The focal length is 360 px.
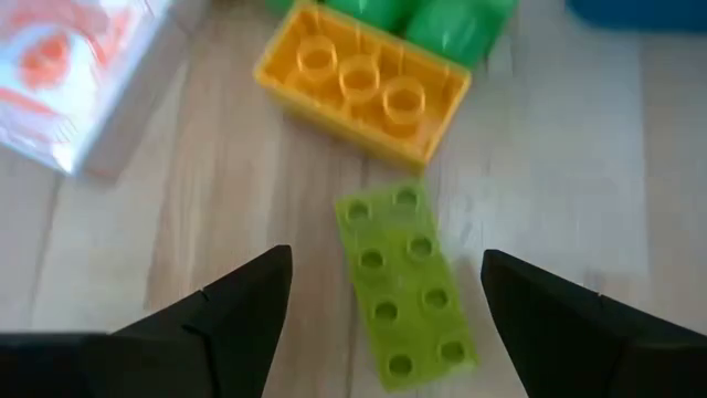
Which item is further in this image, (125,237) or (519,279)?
(125,237)

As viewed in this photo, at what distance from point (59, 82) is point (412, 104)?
12.6cm

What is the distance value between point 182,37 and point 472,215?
0.442 feet

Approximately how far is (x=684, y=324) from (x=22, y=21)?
0.254 metres

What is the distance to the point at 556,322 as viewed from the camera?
2.87 inches

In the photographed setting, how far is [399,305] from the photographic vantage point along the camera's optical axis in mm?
111

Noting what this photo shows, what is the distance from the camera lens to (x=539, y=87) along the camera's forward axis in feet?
0.432

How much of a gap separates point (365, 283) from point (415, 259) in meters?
0.018

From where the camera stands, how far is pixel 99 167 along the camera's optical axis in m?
0.132

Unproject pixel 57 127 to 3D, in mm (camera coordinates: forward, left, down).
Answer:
(125, 104, -25)

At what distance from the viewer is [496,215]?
12.5 cm

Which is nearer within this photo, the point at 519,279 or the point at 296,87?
the point at 519,279

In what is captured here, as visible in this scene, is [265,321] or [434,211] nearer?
[265,321]

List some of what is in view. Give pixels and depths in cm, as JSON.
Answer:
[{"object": "white picture card", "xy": [67, 67], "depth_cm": 12.9}, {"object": "green brick", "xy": [449, 18], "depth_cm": 11.2}, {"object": "yellow brick", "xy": [361, 93], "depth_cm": 11.4}, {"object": "flat lime-green brick", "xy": [403, 286], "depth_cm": 11.3}]

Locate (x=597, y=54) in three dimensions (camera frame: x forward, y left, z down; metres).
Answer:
(0.132, -0.090, -0.054)

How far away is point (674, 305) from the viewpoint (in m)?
0.115

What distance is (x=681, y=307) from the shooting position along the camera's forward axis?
11.5 cm

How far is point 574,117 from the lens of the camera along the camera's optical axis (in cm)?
12.9
